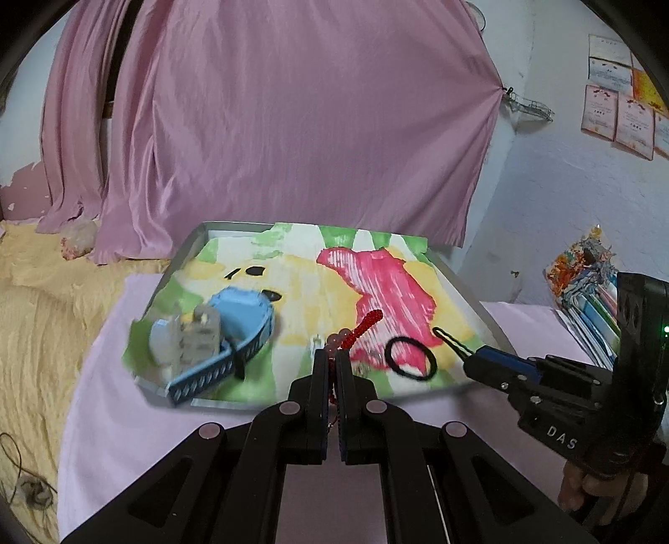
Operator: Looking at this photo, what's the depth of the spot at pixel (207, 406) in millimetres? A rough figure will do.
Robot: Its depth is about 132 millimetres.
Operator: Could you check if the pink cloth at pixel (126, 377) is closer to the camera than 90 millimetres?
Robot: no
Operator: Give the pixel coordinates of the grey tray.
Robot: (471, 299)
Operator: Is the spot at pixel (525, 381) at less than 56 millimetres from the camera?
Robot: no
